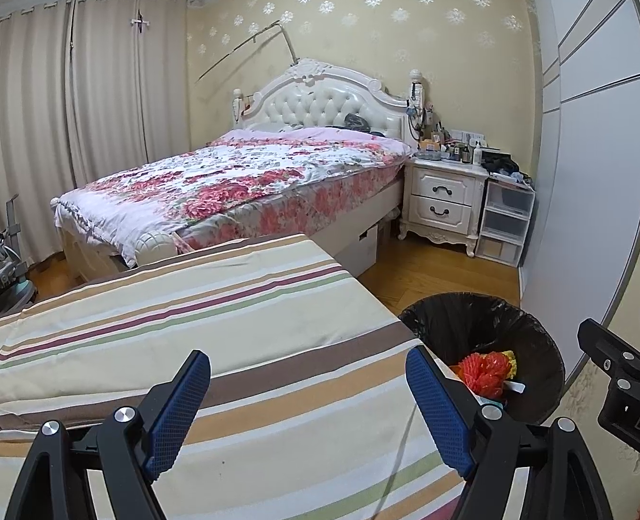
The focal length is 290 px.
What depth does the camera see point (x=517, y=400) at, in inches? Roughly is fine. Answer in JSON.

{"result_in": 13}

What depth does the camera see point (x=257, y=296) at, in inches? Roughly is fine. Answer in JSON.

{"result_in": 13}

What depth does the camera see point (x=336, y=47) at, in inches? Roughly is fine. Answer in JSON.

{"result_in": 78}

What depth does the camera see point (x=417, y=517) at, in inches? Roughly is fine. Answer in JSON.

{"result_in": 5}

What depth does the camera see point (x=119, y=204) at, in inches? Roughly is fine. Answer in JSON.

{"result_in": 30}

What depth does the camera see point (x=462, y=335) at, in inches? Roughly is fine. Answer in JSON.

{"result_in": 17}

